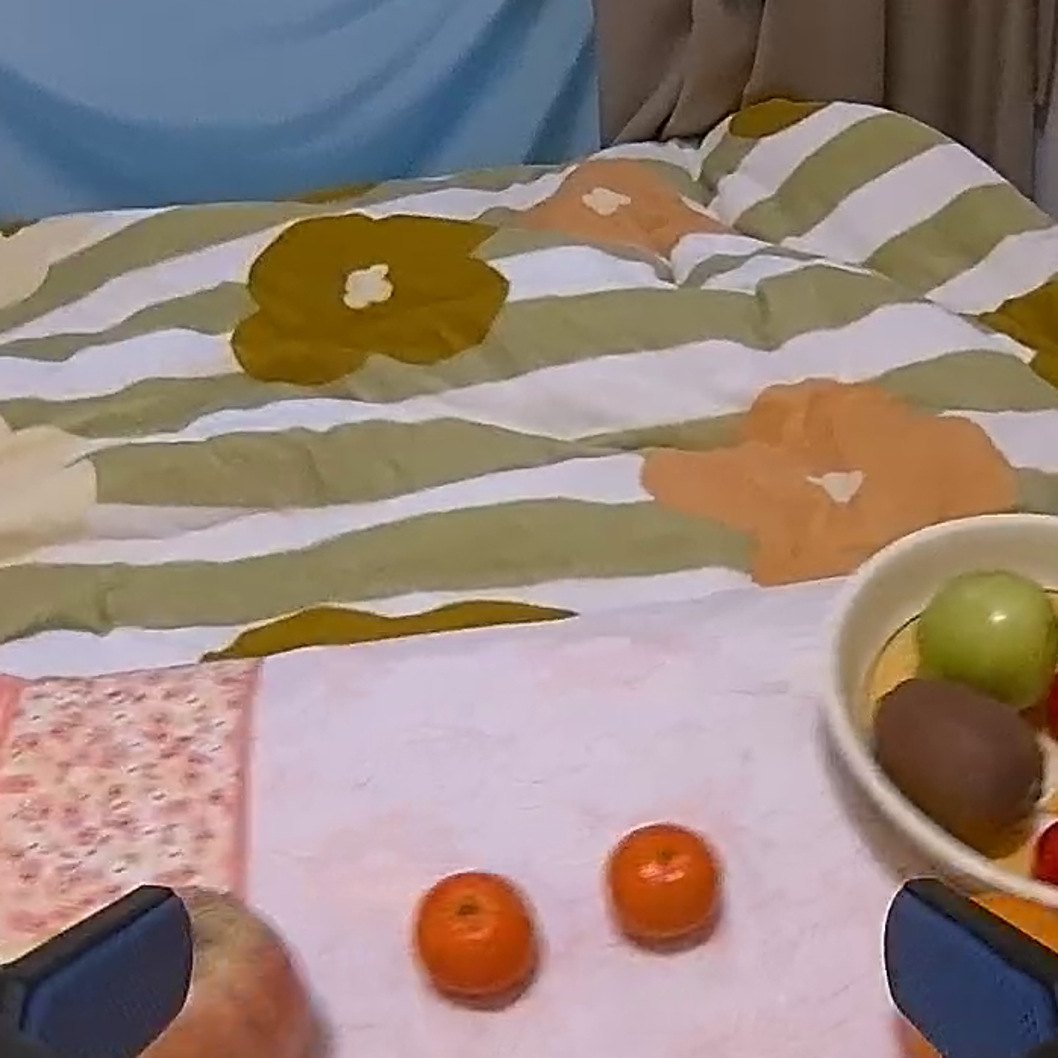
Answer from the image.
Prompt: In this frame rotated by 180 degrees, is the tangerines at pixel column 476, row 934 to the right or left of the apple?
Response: left

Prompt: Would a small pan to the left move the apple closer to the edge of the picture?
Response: no

